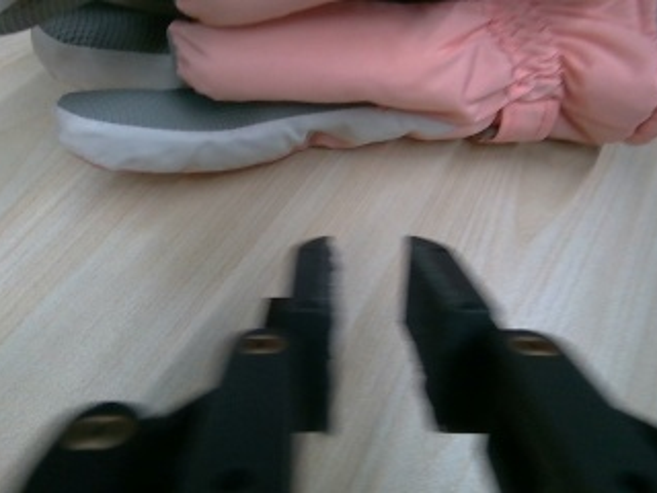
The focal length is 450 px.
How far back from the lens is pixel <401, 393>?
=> Roughly 5.2 inches.
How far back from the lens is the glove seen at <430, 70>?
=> Roughly 5.3 inches.
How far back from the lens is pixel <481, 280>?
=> Roughly 6.0 inches.
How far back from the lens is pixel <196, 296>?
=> Roughly 5.4 inches.
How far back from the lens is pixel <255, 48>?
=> Roughly 5.1 inches.
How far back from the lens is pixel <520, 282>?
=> Roughly 6.1 inches.
